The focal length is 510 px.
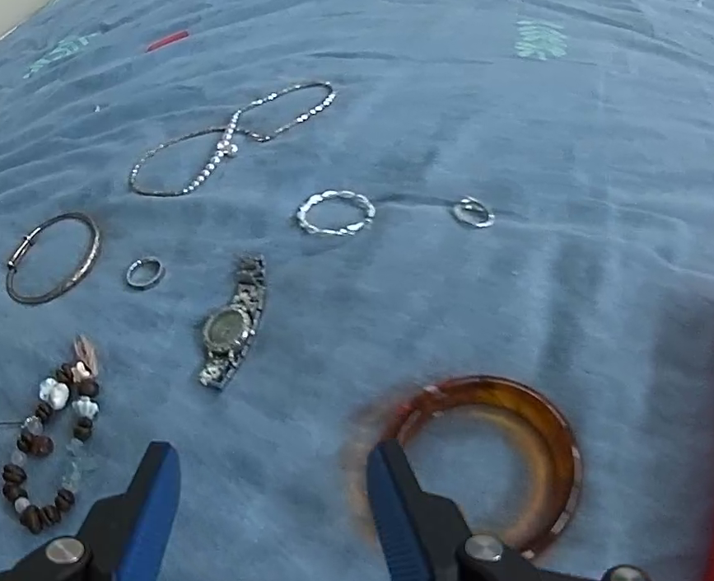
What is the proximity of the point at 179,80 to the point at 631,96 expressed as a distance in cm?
36.1

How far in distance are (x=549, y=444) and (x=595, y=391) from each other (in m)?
0.031

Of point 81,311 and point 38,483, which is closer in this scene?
point 38,483

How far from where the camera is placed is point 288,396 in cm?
20.1

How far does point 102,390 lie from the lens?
212 millimetres

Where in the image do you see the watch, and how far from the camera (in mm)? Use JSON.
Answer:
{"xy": [234, 326], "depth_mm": 225}

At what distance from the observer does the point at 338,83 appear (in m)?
0.342

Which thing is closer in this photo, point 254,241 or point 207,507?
point 207,507

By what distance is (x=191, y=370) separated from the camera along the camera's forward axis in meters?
0.214

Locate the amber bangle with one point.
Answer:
(479,466)

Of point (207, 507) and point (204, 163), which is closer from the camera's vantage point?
point (207, 507)

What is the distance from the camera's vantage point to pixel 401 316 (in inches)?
8.54

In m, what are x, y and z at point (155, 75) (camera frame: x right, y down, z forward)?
(-0.169, -0.192, 0.390)

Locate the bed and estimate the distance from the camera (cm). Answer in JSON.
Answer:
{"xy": [447, 36], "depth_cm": 39.1}

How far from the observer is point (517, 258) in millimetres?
231

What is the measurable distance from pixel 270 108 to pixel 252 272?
0.144 meters

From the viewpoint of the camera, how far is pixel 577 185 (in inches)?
10.38

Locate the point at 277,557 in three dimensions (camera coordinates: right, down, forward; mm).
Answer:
(-26, 95, 161)

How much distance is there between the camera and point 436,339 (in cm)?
20.9

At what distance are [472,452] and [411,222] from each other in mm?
119
